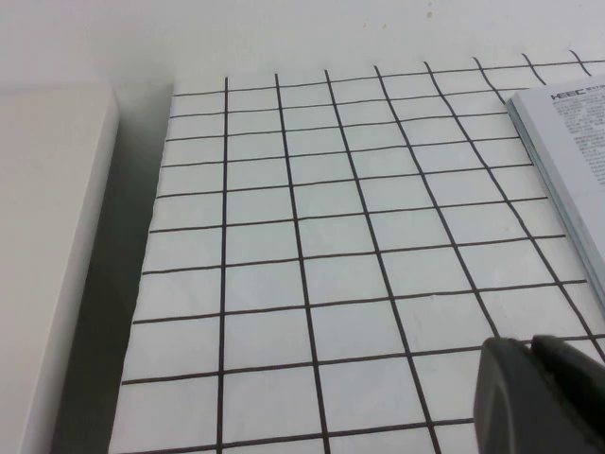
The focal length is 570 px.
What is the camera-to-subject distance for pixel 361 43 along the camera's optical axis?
57.3 cm

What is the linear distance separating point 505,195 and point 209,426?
26.5 centimetres

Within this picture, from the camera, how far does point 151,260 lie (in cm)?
37.7

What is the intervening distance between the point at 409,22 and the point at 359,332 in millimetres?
364

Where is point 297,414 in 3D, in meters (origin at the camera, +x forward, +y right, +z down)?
(0.287, -0.001, 0.090)

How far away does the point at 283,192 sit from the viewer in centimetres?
43.0

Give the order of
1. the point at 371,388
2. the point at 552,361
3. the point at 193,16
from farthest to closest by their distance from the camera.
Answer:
the point at 193,16 → the point at 371,388 → the point at 552,361

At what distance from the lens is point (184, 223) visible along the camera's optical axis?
1.332ft

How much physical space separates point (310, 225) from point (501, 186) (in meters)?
0.146

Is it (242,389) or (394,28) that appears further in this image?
(394,28)

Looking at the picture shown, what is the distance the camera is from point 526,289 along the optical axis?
345mm

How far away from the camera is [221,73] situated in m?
0.580

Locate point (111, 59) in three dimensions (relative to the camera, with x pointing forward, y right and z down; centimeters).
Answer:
(56.1, -18.3, -17.1)

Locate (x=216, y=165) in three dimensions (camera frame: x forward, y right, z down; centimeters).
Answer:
(46.0, -6.7, -5.5)

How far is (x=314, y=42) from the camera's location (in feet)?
1.863

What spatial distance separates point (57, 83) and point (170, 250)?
292 millimetres

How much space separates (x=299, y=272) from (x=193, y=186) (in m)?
0.127

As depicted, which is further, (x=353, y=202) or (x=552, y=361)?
(x=353, y=202)

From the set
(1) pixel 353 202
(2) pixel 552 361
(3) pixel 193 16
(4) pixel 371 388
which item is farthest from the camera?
(3) pixel 193 16

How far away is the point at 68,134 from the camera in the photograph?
1.671 ft

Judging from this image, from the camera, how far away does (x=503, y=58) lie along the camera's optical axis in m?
0.585

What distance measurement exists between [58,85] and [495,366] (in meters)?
0.574

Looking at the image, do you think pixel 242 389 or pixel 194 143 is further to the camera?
pixel 194 143
